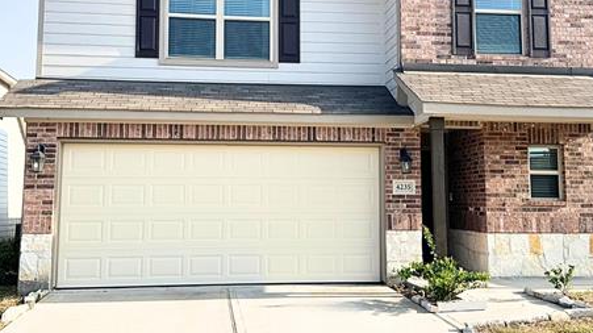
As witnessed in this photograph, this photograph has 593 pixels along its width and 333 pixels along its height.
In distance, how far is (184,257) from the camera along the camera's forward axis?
10269mm

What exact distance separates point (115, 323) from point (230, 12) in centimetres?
548

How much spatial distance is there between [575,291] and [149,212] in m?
6.19

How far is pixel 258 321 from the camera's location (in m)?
7.91

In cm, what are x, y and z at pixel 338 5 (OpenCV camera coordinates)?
(72, -273, 1139)

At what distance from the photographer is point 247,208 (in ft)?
34.2

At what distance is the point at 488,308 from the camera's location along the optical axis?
27.7 ft

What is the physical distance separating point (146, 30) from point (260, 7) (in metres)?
1.91

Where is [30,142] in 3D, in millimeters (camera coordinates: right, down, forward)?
(-3825, -350, 9884)

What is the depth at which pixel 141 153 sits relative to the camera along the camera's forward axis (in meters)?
10.2

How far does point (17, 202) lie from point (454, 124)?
15026mm

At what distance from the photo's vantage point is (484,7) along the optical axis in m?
11.0

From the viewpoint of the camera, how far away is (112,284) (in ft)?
33.3

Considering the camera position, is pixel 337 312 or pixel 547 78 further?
pixel 547 78

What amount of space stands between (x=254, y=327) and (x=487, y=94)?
4.84 m

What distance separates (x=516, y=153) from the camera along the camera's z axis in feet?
35.8

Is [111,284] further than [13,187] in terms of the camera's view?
No

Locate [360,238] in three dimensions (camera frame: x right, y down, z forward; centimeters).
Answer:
(101, 112, 1064)

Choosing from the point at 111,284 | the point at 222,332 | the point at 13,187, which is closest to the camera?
the point at 222,332

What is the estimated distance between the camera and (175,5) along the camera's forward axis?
1104 centimetres

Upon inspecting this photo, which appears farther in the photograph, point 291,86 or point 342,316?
point 291,86

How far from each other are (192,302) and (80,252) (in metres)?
2.16

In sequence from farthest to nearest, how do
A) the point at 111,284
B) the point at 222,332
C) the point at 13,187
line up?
the point at 13,187, the point at 111,284, the point at 222,332
